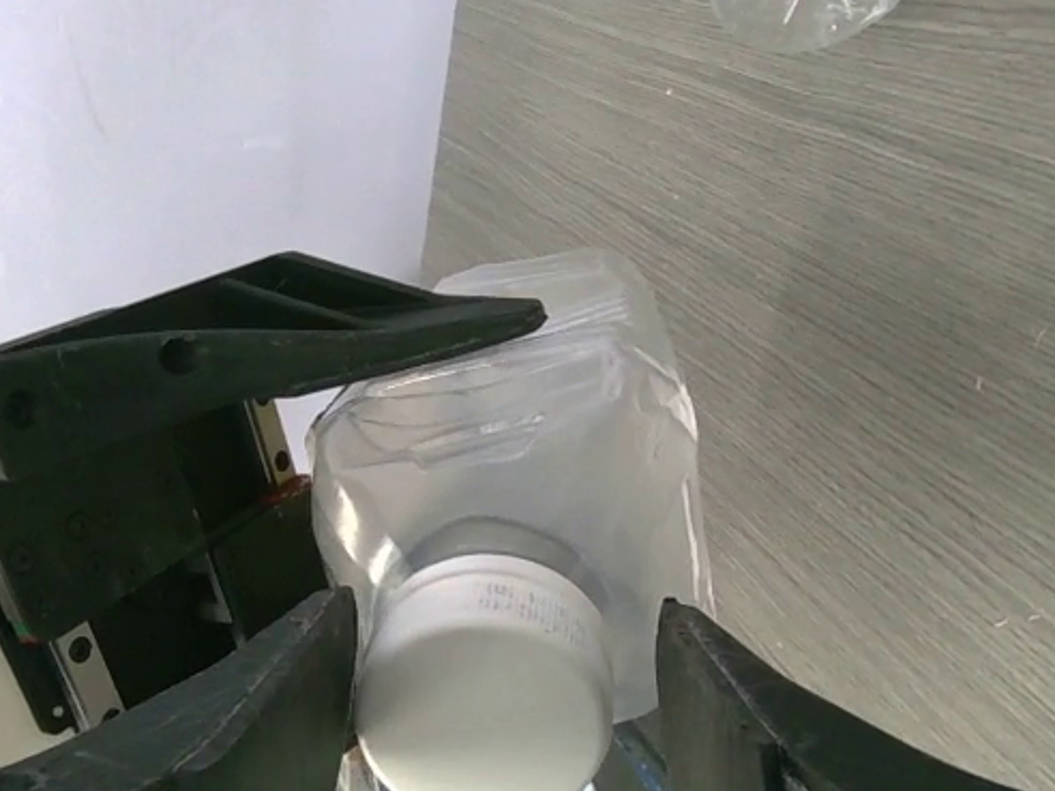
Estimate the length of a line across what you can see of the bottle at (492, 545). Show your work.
Physical span ≈ 7.1 cm
Edge pixels: (334, 579), (697, 503)
Span in the image = √((697 − 334)² + (579 − 503)²) = 371 px
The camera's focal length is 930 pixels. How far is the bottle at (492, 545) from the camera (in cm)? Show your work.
Depth = focal length × physical span / span in the image = 930 × 7.1 / 371 = 17.8 cm
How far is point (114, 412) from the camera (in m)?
0.187
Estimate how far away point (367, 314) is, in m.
0.228
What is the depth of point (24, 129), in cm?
59.7
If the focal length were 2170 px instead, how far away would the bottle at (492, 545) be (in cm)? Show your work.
Depth = focal length × physical span / span in the image = 2170 × 7.1 / 371 = 41.5 cm
